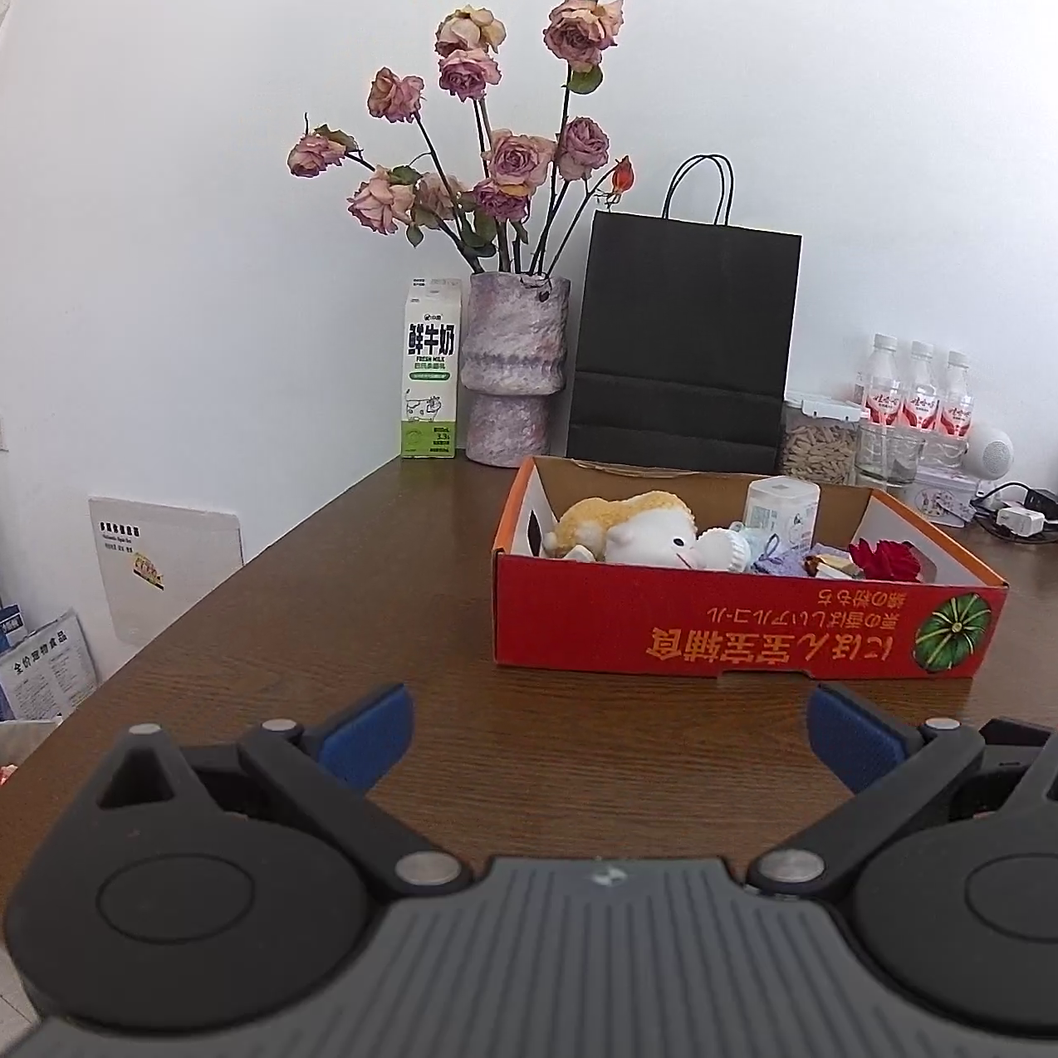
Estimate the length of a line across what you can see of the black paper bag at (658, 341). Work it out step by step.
True size ~ 24.7 cm
Edges: (579, 333), (787, 356)
Size in pixels = sqrt((787 - 579)**2 + (356 - 333)**2) = 209 px
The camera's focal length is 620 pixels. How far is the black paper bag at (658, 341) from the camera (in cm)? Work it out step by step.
Distance = focal length * true size / size in pixels = 620 * 24.7 / 209 = 73.3 cm
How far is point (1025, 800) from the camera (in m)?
0.07
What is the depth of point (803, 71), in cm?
65.9
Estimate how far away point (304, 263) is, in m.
0.78
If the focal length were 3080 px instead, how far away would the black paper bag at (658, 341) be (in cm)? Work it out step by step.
Distance = focal length * true size / size in pixels = 3080 * 24.7 / 209 = 364.0 cm
